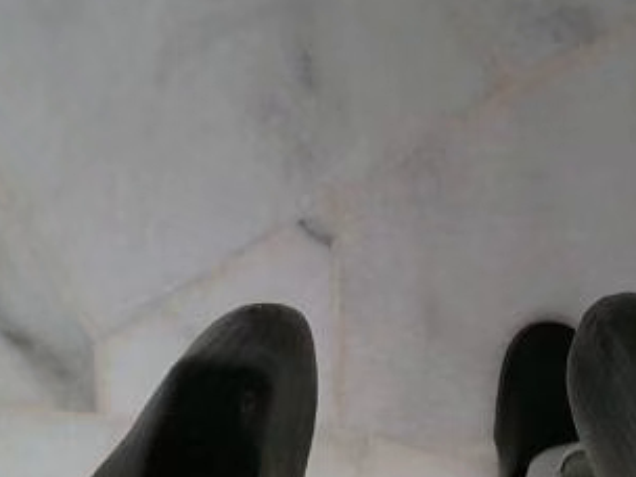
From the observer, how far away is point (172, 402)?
0.073m

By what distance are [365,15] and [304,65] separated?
6.1 centimetres

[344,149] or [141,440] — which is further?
[344,149]

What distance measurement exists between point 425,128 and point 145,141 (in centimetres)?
22.1

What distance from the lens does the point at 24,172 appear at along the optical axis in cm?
70.2

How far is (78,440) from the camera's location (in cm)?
68.4

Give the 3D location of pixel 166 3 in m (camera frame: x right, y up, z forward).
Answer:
(-0.118, 0.185, 0.692)

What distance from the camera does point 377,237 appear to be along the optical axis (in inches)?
25.92

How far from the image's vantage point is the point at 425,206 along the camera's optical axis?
654 millimetres

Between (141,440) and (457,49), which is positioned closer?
(141,440)

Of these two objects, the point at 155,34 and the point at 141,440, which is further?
the point at 155,34

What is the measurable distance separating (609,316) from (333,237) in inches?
22.49

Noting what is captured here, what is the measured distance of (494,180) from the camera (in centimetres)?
64.8

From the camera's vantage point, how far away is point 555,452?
578 mm

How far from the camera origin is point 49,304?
69.4 cm

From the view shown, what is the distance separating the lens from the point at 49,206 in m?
0.698

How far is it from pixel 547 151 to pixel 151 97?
1.023 feet

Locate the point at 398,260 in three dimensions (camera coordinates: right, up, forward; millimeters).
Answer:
(63, -17, 655)

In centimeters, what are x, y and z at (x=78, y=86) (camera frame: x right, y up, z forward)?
(-18.9, 12.0, 69.9)

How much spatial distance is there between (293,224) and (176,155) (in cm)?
10.8

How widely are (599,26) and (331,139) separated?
0.222 m
